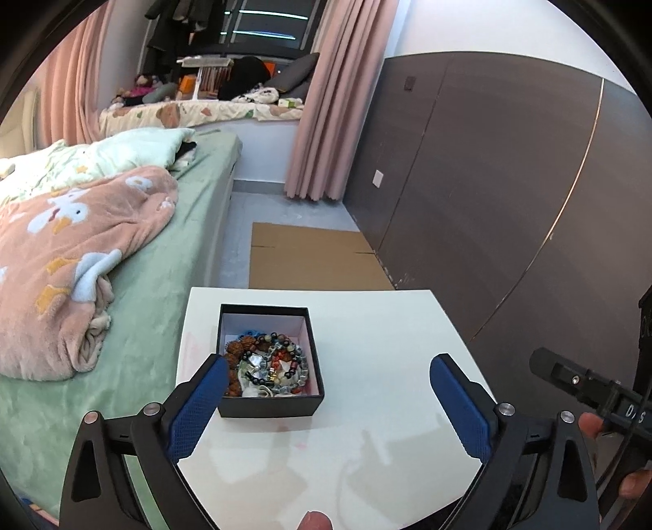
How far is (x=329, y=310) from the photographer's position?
38.2 centimetres

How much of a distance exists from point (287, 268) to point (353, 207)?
78.9cm

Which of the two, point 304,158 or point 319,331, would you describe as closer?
point 319,331

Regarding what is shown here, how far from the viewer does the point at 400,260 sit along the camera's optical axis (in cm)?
115.9

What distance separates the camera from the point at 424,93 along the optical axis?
34.87 inches

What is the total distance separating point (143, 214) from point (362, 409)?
1.864 feet

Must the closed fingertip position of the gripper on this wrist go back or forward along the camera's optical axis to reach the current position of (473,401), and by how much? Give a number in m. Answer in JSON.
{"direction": "back", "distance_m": 0.060}

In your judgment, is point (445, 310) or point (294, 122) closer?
point (445, 310)

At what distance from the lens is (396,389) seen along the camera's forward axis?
0.302 metres

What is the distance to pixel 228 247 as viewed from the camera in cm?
114.2

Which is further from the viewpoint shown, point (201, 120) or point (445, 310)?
point (201, 120)

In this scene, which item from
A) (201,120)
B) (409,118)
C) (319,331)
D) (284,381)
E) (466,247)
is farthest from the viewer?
(201,120)

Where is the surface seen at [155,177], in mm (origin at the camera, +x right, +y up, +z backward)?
(-439, 269, -487)

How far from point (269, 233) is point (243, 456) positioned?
1222 mm

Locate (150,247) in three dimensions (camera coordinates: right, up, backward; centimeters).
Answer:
(-33.9, 6.9, -38.8)

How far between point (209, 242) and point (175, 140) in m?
0.439

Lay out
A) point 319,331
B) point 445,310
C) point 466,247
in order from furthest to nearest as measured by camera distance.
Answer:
point 445,310, point 466,247, point 319,331

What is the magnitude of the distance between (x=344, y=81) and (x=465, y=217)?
1.096m

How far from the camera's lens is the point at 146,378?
0.224 m

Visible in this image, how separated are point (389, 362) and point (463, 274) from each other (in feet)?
2.021

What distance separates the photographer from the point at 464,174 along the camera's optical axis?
75.4 centimetres

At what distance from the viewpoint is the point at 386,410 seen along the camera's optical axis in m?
0.276

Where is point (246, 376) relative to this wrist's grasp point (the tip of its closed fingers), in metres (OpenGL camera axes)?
(-0.087, -0.064, -0.116)

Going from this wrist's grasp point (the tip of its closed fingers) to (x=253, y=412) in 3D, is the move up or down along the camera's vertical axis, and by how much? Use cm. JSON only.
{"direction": "down", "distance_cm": 9.4}

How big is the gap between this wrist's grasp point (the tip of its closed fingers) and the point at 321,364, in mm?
191

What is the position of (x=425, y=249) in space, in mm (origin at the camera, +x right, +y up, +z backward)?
(407, 143, -987)

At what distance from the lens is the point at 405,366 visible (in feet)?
1.091
